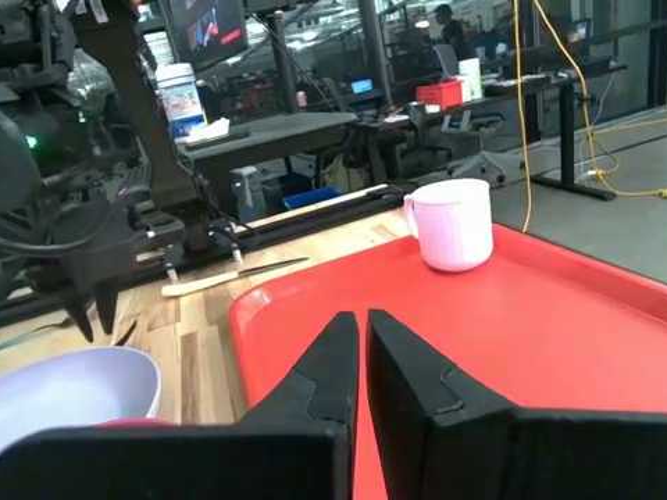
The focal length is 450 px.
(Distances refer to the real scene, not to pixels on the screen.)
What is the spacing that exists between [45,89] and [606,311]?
48.7cm

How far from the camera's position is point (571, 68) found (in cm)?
317.7

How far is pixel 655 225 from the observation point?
2692mm

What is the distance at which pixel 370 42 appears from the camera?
3827 millimetres

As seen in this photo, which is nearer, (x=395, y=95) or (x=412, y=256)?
(x=412, y=256)

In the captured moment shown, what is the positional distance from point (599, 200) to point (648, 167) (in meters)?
0.728

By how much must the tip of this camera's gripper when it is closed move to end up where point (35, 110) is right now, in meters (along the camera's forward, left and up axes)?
(0.180, 0.204, 0.112)

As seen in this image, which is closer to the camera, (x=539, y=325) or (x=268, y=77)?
(x=539, y=325)

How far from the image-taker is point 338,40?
398.7 cm

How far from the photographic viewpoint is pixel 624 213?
2.948 m

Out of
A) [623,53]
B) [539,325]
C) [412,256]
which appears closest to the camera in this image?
[539,325]

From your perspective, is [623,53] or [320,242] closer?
[320,242]

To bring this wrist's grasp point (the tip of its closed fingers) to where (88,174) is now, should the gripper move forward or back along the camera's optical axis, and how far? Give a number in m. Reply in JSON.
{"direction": "forward", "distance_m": 0.240}

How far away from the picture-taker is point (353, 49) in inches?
158.85

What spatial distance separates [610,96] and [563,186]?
2135mm

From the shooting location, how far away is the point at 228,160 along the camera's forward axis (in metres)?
1.084

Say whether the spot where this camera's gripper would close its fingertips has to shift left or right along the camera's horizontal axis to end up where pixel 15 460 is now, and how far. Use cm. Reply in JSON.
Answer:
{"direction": "left", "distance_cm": 3.1}

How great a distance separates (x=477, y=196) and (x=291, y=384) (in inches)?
18.37

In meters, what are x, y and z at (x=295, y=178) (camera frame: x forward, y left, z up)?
(3.876, 0.332, 0.616)

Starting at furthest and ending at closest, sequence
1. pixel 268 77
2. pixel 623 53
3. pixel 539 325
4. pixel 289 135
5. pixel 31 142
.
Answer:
pixel 623 53 > pixel 268 77 > pixel 289 135 > pixel 539 325 > pixel 31 142

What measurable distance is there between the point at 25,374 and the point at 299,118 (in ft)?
3.691

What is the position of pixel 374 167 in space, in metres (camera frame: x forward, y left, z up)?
(3.181, -0.285, 0.580)

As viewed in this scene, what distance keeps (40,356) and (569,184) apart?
11.926 ft

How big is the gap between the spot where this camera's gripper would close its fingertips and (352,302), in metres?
0.409

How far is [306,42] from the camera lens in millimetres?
3941

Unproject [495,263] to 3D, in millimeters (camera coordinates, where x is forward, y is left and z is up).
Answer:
(537, -190, -16)

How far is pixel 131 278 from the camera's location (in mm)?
720
